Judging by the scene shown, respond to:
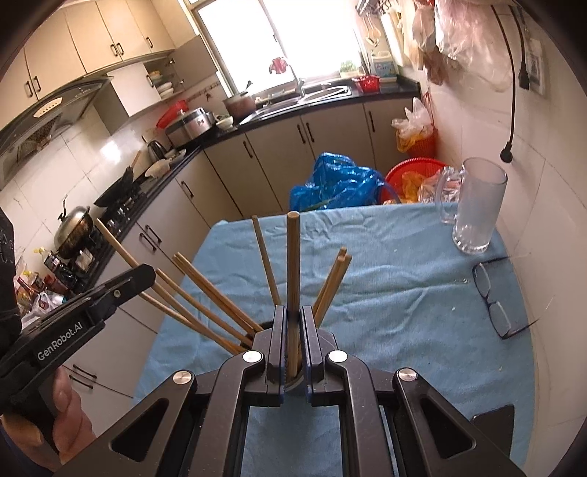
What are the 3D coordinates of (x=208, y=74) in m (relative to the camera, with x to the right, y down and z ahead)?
(-0.664, -1.466, 1.324)

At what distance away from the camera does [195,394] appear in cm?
6.1

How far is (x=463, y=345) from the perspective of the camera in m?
0.22

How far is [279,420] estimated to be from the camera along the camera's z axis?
247 mm

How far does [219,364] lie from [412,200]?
0.75 m

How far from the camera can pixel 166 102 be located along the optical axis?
4.777ft

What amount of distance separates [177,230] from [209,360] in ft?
3.37

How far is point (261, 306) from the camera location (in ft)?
1.27

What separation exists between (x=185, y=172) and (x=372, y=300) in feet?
4.33

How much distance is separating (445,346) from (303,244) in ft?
1.05

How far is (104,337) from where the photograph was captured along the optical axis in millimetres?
678

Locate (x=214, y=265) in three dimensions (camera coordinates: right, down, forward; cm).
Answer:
(-17.3, 2.8, 50.2)

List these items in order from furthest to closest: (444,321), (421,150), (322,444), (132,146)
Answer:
(132,146), (421,150), (444,321), (322,444)

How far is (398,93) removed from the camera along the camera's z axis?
0.86m

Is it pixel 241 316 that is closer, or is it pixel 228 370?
pixel 228 370

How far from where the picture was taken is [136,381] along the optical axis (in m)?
0.78

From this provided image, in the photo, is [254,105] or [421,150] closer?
[421,150]

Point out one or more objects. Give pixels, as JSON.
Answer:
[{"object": "upright chopstick", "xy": [293, 264]}, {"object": "glass mug", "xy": [477, 205]}]
